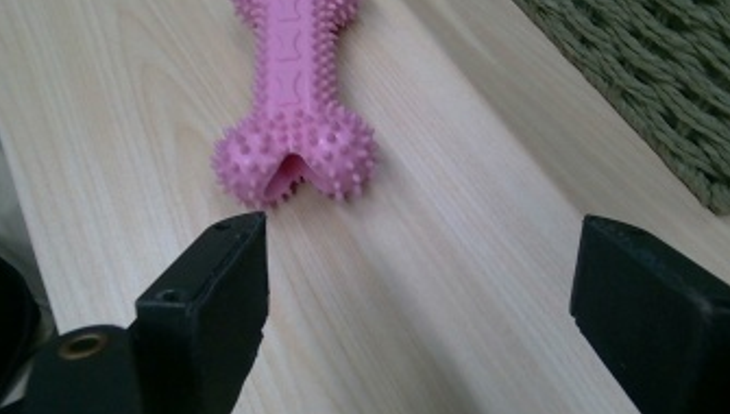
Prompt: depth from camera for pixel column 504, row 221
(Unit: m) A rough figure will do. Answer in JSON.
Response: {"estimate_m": 0.17}

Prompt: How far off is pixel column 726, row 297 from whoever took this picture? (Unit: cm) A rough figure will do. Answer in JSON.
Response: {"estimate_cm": 7}

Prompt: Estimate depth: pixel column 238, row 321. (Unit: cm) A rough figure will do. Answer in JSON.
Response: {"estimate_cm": 8}

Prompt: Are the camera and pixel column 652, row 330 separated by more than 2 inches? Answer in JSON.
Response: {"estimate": true}

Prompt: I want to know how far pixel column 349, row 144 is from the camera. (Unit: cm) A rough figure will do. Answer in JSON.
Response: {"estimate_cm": 16}

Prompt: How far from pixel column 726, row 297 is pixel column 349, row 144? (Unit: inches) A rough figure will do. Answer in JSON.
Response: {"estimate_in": 5}

